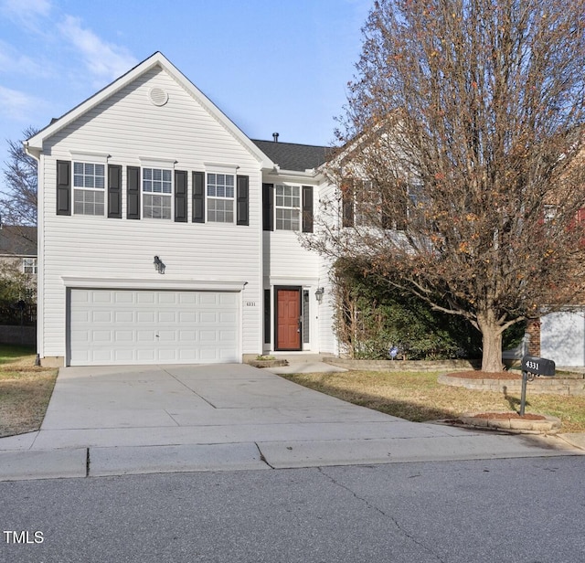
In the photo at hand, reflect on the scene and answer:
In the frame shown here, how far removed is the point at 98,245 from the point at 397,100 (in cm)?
873

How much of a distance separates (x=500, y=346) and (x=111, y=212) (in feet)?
34.5

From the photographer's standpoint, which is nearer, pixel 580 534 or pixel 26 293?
pixel 580 534

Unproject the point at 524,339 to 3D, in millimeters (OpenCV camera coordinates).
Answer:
(7133, 1787, 19219)

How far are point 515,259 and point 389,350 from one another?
526cm

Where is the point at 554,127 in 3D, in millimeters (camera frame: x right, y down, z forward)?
(5207, -3063, 12414)

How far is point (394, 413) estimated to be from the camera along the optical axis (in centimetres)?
1006

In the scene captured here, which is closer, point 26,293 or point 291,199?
point 291,199

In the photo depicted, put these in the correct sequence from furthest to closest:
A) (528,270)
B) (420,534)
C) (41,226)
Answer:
(41,226)
(528,270)
(420,534)

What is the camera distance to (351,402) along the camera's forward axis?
11172 mm

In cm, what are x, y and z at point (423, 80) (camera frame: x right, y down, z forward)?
(264, -404, 1256)

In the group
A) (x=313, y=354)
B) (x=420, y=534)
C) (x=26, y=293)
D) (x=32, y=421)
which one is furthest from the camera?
(x=26, y=293)

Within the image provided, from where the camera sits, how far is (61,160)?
16422 mm

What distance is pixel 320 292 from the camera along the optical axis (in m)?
19.2

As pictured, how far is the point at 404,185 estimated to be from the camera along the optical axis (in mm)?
13109

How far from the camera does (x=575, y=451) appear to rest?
7.87 metres

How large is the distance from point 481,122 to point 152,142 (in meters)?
9.19

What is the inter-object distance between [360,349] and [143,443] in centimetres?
1010

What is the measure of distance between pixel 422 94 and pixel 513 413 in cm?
661

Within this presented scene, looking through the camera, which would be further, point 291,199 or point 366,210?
point 291,199

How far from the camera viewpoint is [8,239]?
118ft

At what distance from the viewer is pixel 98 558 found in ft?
13.5

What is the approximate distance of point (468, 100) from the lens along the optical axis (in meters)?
12.3
